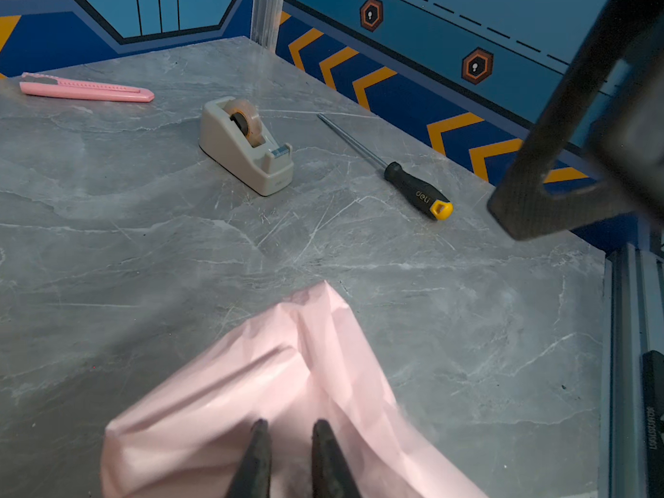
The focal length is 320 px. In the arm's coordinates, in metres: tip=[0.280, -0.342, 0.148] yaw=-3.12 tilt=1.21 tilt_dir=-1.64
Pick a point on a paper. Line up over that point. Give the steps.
Paper: pixel (237, 391)
Where the gripper would land: (287, 445)
Offset right in the image ≈ -0.017 m
Offset up in the image ≈ 0.012 m
Image right, in the arm's axes = (cos(yaw), sin(yaw)) = (cos(-3.12), sin(-3.12)) = (-1.000, -0.022)
Image up, in the arm's axes = (-sin(yaw), cos(yaw)) = (0.022, -1.000)
Move = offset right × image right + offset up × image up = -0.017 × (-1.000, -0.022) + 0.012 × (0.022, -1.000) = (0.017, -0.012) m
Target = tip + move = (0.280, -0.342) + (0.017, -0.012) = (0.297, -0.354) m
Distance to move = √(0.017² + (-0.012)²) = 0.021 m
Already lined up (within 0.02 m)? 0.021 ≥ 0.02, so no
